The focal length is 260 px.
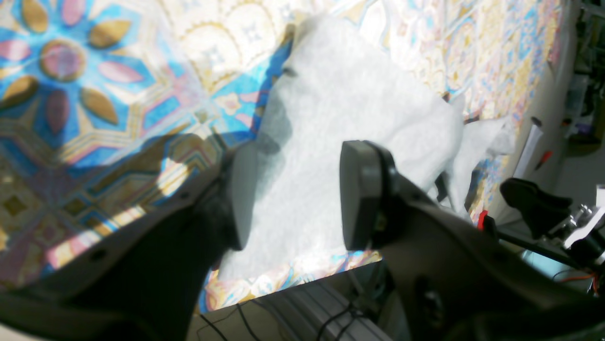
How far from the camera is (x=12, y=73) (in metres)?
0.099

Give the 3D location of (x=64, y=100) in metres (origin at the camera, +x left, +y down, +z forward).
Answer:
(0.107, -0.032, 0.112)

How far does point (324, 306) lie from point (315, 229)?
0.404ft

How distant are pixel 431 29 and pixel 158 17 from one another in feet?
0.879

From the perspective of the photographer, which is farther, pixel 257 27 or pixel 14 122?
pixel 257 27

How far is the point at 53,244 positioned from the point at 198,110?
98mm

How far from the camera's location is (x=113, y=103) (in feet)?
0.404

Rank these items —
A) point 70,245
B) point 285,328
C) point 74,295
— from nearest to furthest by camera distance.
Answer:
point 74,295, point 70,245, point 285,328

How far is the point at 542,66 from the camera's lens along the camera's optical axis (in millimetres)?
597

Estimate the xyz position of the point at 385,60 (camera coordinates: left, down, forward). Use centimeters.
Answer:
(-6.6, -9.5, 21.6)

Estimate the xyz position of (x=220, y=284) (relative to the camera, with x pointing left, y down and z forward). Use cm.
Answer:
(6.6, 8.5, 19.5)

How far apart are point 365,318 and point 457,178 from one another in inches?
9.91

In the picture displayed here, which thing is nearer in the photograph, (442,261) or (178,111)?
(442,261)

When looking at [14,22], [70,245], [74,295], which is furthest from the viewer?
[70,245]

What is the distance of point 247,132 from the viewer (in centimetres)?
17.3

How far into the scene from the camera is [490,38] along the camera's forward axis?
380 millimetres

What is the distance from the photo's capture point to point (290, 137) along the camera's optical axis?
0.191 meters

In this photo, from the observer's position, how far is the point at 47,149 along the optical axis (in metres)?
0.113

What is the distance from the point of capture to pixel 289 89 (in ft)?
0.580

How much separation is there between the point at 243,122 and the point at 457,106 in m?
0.342

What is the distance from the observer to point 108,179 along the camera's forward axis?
5.16 inches

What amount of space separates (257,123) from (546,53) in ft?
2.491
